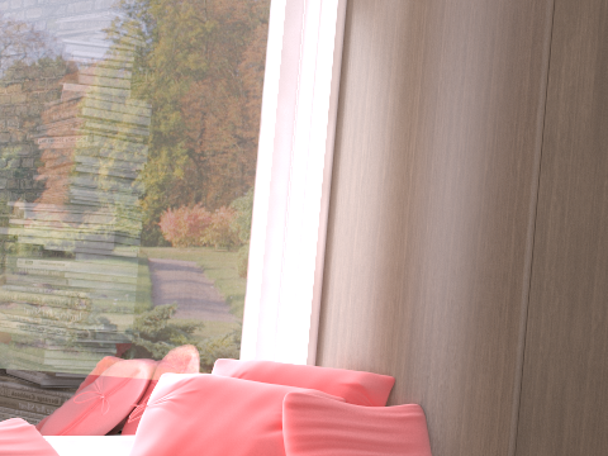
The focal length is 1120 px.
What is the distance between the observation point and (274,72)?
2852 mm

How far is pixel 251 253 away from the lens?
281cm

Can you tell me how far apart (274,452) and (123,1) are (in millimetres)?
1068

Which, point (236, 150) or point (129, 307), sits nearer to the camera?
point (129, 307)

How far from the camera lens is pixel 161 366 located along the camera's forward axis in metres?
2.63

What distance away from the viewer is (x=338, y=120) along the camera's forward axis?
2.82m

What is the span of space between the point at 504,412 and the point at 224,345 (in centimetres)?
73

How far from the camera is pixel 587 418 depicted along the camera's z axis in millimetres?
2508

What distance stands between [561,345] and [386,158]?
23.2 inches

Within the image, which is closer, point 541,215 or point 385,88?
point 541,215

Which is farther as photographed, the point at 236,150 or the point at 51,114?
the point at 236,150

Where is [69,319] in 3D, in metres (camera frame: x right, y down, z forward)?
(-0.52, 0.20, 2.46)

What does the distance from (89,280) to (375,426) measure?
71cm

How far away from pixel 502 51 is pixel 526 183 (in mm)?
297

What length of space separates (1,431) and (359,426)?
759mm

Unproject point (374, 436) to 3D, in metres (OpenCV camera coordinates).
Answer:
(0.15, 0.44, 2.37)

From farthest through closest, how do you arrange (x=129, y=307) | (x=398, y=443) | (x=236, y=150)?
(x=236, y=150)
(x=129, y=307)
(x=398, y=443)

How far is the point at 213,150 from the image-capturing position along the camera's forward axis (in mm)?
2727

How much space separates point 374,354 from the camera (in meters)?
2.64

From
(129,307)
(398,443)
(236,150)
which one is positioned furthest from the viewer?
(236,150)

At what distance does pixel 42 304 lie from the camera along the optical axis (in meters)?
2.42

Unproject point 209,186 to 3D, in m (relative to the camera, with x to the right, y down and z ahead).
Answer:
(-0.23, -0.10, 2.72)

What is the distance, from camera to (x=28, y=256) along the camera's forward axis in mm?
2397
